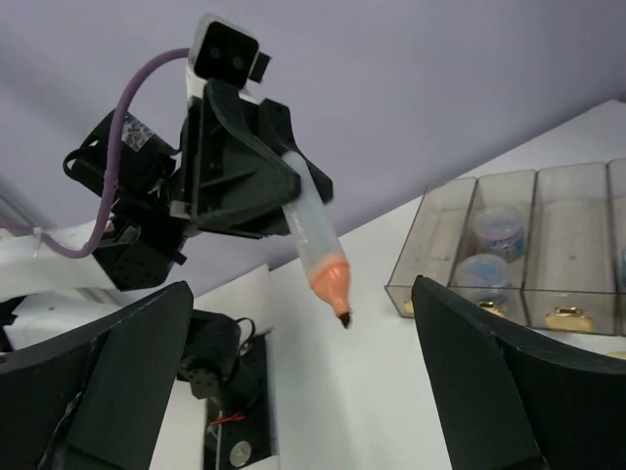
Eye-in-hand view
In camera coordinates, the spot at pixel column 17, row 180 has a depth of 0.63 m.
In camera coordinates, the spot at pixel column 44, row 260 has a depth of 0.37 m.
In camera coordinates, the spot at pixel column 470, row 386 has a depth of 0.09 m.
